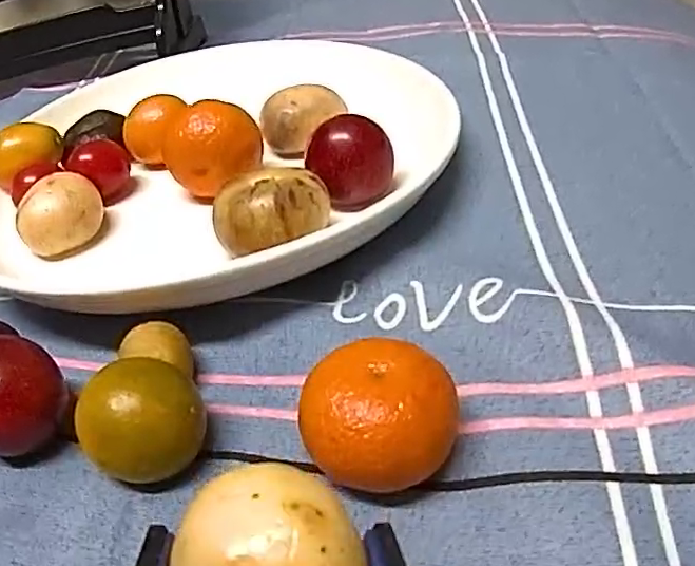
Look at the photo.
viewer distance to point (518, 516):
6.5 in
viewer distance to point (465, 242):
10.2 in
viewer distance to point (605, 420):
7.1 in
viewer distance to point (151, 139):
12.5 in
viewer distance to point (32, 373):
7.4 in
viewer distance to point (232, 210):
9.3 in
